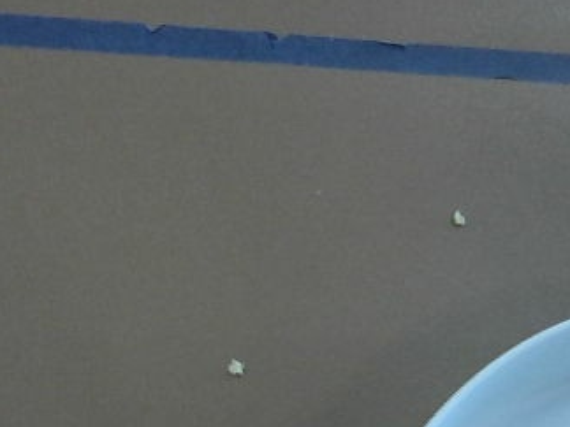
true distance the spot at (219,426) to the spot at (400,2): 13.0 centimetres.
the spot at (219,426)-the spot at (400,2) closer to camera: The spot at (219,426).
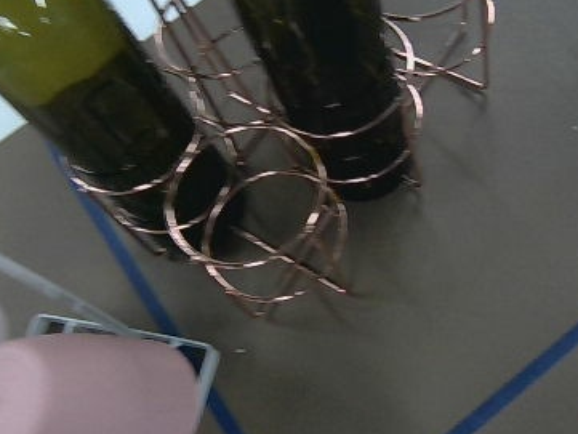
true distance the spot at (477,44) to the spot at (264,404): 29.5 centimetres.
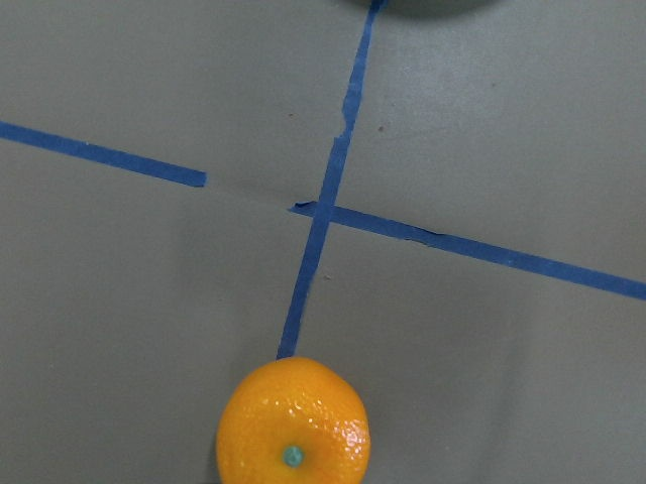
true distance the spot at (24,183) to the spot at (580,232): 30.9 centimetres.
